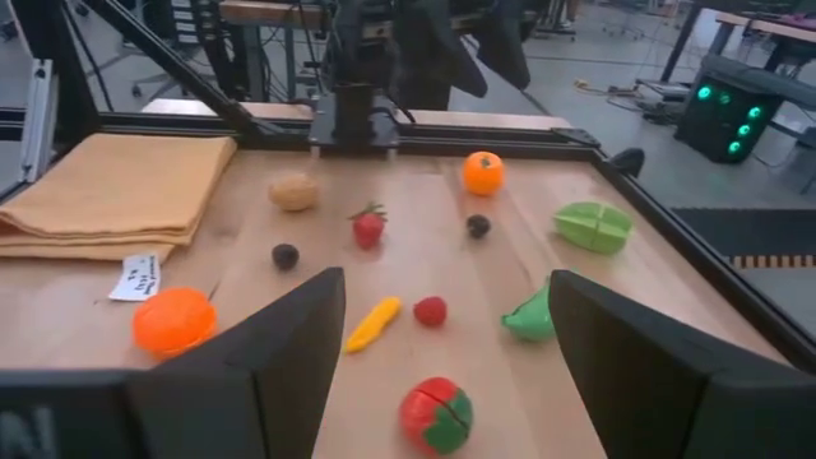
Which side of the fingers is the strawberry at x=370, y=221 on, and how far over in centimetres? Digits only. Use signs: + is right.
-4.7
Tell me how much farther the gripper must advance to line up with the strawberry at x=370, y=221. Report lengths in centimetres. Digits only.
29.3
